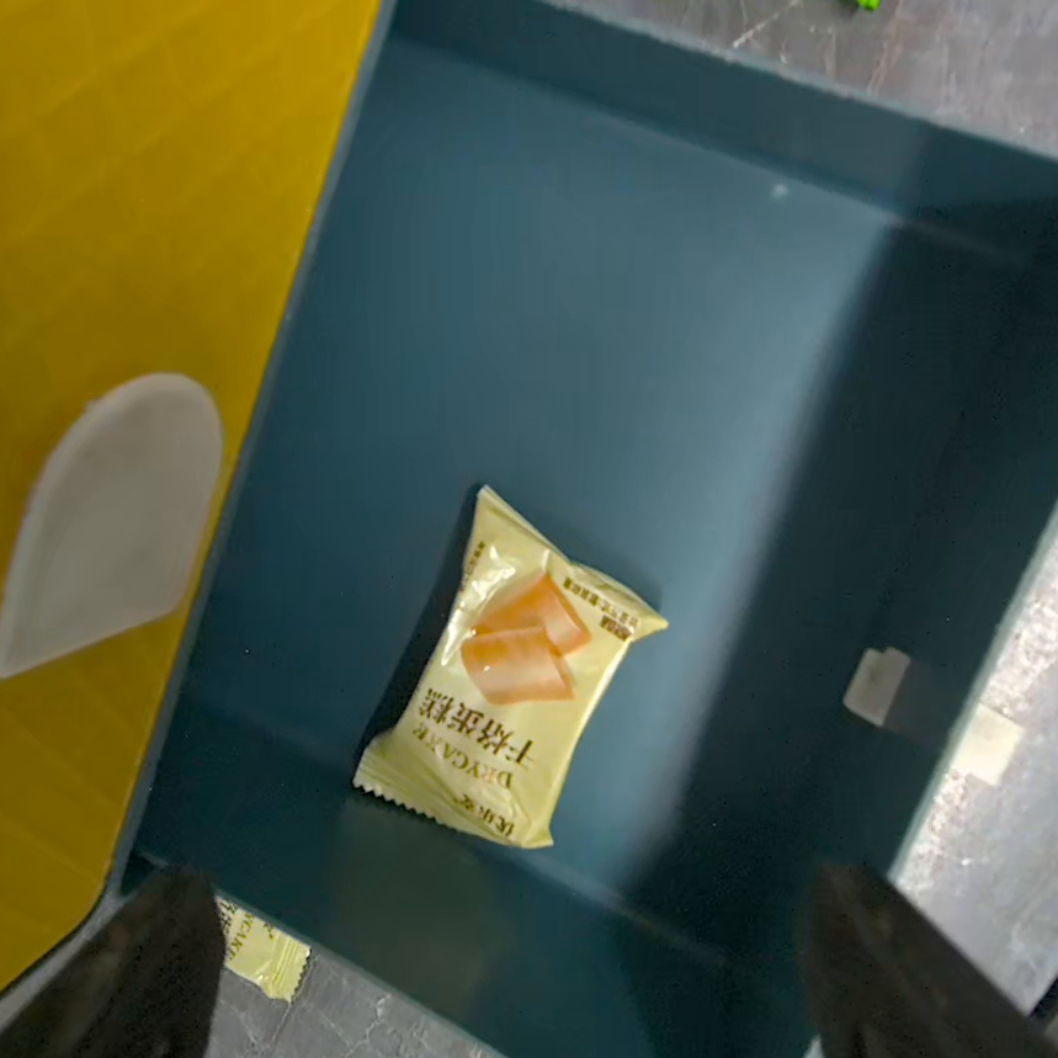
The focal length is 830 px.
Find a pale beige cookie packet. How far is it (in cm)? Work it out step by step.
Pixel: (506, 674)
Edges: (454, 826), (571, 561)
Size in pixels = √((571 − 454)² + (826 − 561)²) = 290 px
Real size ≈ 7.7 cm
Distance from the camera = focal length × real size / size in pixels = 830 × 7.7 / 290 = 22.0 cm
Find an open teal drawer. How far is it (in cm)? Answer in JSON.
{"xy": [743, 323], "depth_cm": 20.6}
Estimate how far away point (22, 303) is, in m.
0.094
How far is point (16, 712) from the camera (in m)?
0.120
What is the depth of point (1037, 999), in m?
0.257
